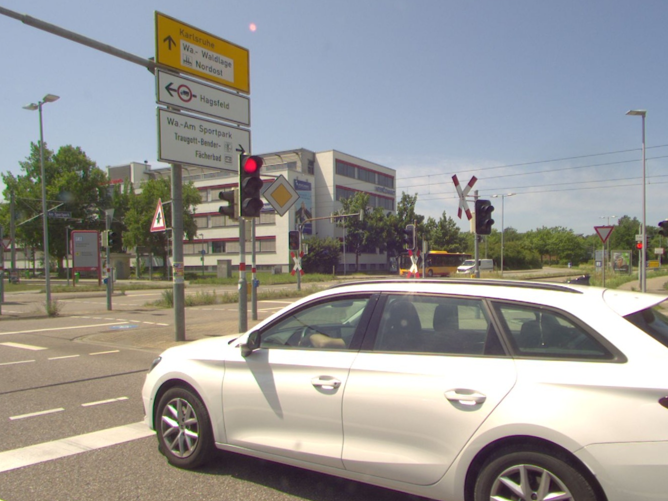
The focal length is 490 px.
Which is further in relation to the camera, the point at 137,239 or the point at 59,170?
the point at 59,170

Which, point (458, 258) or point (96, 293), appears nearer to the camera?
point (96, 293)

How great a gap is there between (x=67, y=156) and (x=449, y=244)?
51199 mm

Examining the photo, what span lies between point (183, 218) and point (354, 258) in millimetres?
23975

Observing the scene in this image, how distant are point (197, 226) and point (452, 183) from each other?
45835 millimetres

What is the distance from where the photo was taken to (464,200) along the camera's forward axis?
548 inches

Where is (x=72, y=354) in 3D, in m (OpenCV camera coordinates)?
(-4.78, 1.85, 9.38)

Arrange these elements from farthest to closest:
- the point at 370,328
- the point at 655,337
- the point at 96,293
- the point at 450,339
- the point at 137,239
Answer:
the point at 137,239
the point at 96,293
the point at 450,339
the point at 370,328
the point at 655,337

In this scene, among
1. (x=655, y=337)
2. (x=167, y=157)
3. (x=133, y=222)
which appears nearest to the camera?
(x=655, y=337)

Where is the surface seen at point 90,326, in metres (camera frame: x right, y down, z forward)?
(-6.64, 2.02, 13.99)

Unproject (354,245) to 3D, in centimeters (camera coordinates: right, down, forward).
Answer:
(267, -54, 6085)

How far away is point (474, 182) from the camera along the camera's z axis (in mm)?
13808

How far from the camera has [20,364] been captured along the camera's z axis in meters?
8.36

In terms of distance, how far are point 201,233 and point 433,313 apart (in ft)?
207

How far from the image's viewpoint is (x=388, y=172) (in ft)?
241

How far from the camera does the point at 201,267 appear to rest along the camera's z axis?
6442 cm

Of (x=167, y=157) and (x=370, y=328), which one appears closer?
(x=370, y=328)

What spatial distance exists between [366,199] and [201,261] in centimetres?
2250

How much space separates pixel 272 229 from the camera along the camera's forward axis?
191 ft

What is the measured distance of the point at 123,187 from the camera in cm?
7201

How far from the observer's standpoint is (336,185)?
6236cm

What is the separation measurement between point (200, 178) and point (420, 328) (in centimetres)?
6387

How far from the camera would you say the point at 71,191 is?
5970cm
